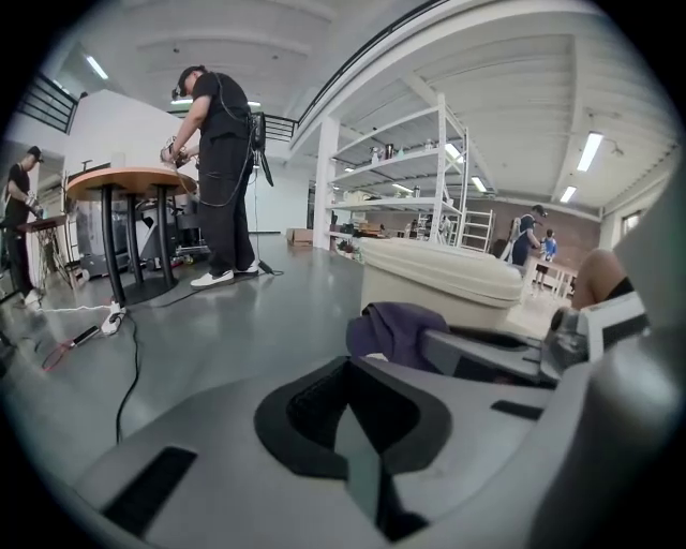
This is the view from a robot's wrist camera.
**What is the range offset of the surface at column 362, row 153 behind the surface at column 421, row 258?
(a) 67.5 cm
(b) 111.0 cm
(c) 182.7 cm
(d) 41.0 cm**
(c)

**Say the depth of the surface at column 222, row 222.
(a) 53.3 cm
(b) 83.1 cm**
(b)

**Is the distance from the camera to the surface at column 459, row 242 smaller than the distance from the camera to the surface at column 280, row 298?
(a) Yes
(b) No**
(b)

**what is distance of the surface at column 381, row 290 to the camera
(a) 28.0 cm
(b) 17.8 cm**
(a)

